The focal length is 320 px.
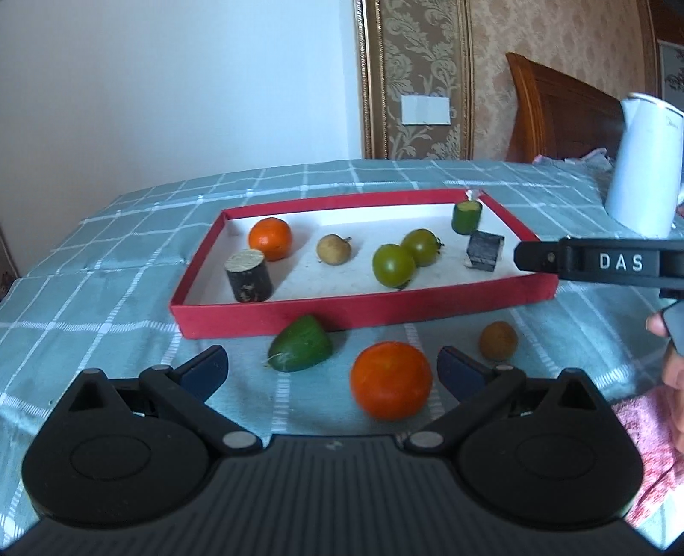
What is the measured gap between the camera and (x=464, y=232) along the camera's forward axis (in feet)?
1.099

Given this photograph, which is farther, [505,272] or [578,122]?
[578,122]

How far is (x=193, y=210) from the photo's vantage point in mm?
474

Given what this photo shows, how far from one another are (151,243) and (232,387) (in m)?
0.290

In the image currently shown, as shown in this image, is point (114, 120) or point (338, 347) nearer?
point (338, 347)

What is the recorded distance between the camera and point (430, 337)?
0.216m

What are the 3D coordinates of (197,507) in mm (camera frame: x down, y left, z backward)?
(39, 22, -38)

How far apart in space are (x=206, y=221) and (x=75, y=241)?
0.276m

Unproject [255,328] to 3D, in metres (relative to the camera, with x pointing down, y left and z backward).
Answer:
(0.040, 0.055, -0.218)

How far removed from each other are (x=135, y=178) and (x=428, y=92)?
89.3 centimetres

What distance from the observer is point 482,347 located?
19.0cm

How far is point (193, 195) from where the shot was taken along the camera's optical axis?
0.541m

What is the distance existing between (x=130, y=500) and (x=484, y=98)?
1.251m

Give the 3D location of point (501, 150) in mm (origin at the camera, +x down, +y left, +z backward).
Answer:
(-468, -655, -1058)

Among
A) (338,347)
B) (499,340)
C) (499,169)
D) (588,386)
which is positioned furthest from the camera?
(499,169)

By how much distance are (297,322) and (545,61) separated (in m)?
1.505

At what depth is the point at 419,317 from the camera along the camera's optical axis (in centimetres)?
22.5

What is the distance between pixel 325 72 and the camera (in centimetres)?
78.3

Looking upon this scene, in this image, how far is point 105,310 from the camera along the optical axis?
25.8cm

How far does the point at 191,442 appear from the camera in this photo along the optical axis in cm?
5.6

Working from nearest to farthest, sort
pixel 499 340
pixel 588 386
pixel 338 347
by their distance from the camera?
pixel 588 386 → pixel 499 340 → pixel 338 347

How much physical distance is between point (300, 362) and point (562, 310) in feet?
0.725
